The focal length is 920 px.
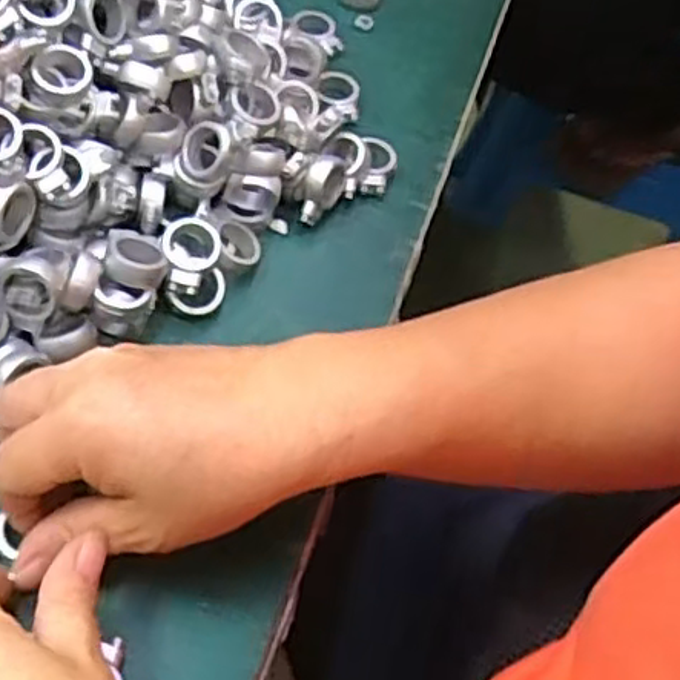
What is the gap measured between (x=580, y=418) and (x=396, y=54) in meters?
0.278

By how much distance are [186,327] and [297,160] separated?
9.7 centimetres

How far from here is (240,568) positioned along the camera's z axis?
35.0 cm

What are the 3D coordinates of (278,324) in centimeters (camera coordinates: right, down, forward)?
(-2.8, -0.7, 41.3)

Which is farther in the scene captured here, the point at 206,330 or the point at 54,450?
the point at 206,330

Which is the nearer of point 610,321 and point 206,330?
point 610,321

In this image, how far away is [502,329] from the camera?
0.343 m

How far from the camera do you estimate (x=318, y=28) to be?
0.524 m

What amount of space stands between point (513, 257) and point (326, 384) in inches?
44.89

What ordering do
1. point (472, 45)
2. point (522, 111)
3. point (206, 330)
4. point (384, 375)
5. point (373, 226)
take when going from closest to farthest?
1. point (384, 375)
2. point (206, 330)
3. point (373, 226)
4. point (472, 45)
5. point (522, 111)

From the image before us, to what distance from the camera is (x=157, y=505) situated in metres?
0.294

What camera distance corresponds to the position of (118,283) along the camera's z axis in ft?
1.225

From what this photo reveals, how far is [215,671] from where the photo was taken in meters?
0.327

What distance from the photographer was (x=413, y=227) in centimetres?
46.1

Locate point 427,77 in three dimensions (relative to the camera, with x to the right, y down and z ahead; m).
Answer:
(0.048, -0.148, 0.524)

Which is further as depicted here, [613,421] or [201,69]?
[201,69]

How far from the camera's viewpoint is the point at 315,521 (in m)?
0.362

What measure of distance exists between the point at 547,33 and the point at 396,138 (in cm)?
61.5

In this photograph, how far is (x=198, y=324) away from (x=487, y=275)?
3.415ft

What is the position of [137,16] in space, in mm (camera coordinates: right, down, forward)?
(-94, -151, 413)

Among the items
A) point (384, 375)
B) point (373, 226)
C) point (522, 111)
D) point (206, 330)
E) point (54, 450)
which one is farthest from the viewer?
point (522, 111)

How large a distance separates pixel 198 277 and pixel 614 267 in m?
0.164
